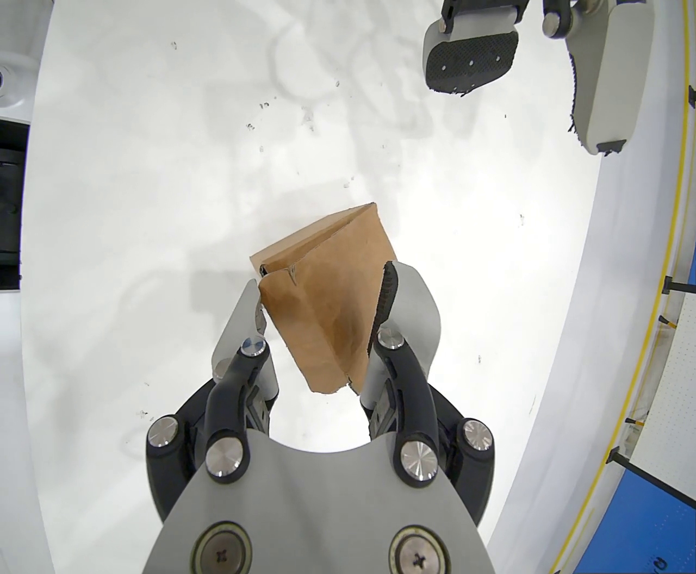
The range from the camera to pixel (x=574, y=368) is 143.5 centimetres.
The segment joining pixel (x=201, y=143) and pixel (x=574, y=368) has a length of 202.1 centimetres.
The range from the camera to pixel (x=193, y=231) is 20.8 centimetres.
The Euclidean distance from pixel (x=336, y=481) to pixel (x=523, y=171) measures 36.9 centimetres.
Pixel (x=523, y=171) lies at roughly 29.9 centimetres from the camera.
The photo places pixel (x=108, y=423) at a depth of 20.7 centimetres.
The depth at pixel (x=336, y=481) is 5.6 centimetres.
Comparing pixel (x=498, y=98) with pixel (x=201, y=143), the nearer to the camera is pixel (x=201, y=143).
